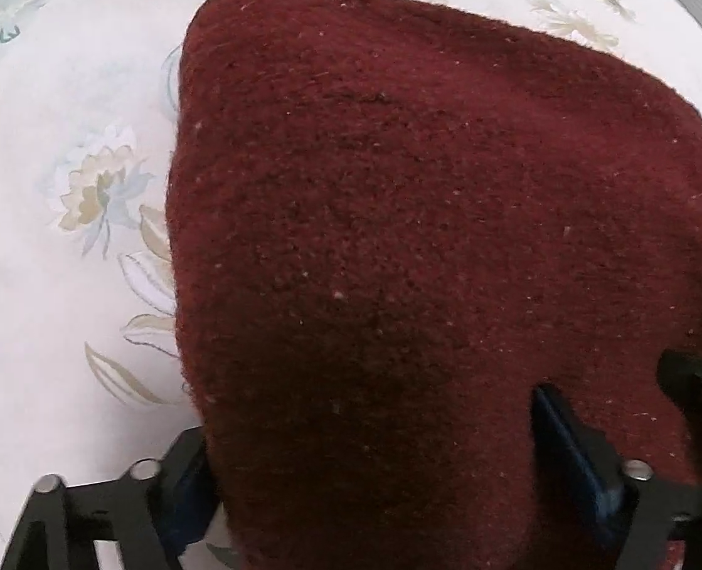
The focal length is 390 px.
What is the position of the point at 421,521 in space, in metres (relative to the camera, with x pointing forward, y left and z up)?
(0.079, -0.016, -0.058)

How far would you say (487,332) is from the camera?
0.320 ft

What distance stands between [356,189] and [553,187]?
0.066 m

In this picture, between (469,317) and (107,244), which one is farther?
(107,244)

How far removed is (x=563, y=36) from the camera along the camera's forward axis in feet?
0.645

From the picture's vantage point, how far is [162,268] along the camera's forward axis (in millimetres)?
125

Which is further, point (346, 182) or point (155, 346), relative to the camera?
point (155, 346)

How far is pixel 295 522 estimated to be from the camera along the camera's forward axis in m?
0.078

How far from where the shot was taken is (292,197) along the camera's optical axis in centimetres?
9.4

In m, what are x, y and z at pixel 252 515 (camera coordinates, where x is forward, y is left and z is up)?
(0.078, 0.025, -0.055)

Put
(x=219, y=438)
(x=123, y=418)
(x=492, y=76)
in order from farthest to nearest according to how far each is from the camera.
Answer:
(x=492, y=76) → (x=123, y=418) → (x=219, y=438)

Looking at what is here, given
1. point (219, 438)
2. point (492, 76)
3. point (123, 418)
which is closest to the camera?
point (219, 438)

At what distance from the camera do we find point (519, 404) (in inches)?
3.74

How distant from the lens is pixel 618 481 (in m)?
0.059

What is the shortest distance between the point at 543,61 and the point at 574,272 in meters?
0.100

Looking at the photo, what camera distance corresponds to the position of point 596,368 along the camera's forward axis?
0.106 m

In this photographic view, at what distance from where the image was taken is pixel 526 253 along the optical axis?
10.6 centimetres

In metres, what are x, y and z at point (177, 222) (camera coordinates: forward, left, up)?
(0.095, 0.047, 0.017)

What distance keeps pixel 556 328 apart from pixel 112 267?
6.07 inches

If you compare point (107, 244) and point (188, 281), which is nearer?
point (188, 281)

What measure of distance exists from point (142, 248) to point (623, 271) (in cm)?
17.3

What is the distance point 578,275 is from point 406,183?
6.3 centimetres

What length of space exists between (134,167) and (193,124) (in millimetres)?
54
